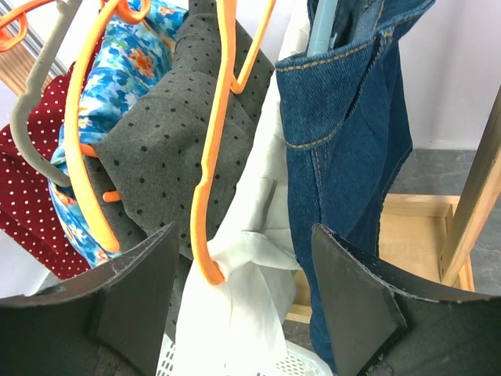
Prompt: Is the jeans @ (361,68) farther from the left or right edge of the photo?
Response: Left.

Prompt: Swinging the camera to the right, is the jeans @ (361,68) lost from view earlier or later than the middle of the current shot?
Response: Later.

